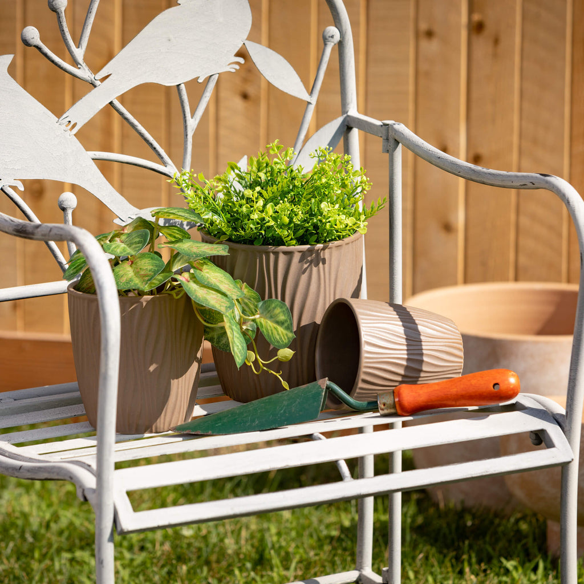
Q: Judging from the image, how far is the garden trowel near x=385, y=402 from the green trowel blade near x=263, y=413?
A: The direct distance between the garden trowel near x=385, y=402 and the green trowel blade near x=263, y=413 works out to 4.1 in.
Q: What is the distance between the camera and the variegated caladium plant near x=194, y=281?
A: The variegated caladium plant near x=194, y=281 is at a depth of 36.2 in.
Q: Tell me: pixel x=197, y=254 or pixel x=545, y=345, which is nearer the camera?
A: Between pixel x=545, y=345 and pixel x=197, y=254, the nearer to the camera turns out to be pixel x=197, y=254.
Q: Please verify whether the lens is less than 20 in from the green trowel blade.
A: No.
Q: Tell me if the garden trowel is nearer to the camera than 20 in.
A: No.
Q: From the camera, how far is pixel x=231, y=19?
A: Pixel x=231, y=19 appears at a camera distance of 45.4 in.
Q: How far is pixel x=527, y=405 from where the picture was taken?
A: As far as I can tell, pixel x=527, y=405 is 38.1 in from the camera.
